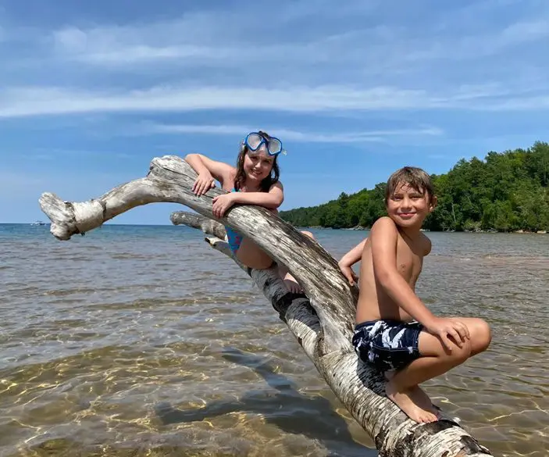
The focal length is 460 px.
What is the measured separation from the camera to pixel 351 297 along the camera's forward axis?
10.9 ft

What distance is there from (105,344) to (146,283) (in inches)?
244

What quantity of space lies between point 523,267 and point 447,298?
9155 millimetres

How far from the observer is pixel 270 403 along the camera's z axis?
5.14m

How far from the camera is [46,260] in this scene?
756 inches

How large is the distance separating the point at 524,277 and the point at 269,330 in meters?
10.8

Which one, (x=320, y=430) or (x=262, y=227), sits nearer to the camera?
(x=262, y=227)

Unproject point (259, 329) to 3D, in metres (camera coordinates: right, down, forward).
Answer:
(-0.27, 1.82, 8.30)

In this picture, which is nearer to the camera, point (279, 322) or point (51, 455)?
point (51, 455)

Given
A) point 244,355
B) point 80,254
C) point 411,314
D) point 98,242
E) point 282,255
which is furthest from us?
point 98,242

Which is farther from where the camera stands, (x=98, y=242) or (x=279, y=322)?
(x=98, y=242)

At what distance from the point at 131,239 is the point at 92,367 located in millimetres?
38763

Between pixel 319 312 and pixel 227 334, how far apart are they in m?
4.83

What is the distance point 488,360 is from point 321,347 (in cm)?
448

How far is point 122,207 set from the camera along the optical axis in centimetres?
403

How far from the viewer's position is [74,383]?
18.1 ft

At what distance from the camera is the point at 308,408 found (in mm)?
5043

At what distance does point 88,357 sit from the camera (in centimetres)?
646

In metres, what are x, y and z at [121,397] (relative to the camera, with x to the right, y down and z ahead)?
(-1.73, 1.90, 5.19)

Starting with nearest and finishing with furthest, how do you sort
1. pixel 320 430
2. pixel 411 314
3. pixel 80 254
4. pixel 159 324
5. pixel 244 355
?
pixel 411 314 → pixel 320 430 → pixel 244 355 → pixel 159 324 → pixel 80 254

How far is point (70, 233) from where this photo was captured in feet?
13.3

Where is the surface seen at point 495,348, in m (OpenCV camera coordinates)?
(3.45, 1.87, 7.18)

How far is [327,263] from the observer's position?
3.48 metres
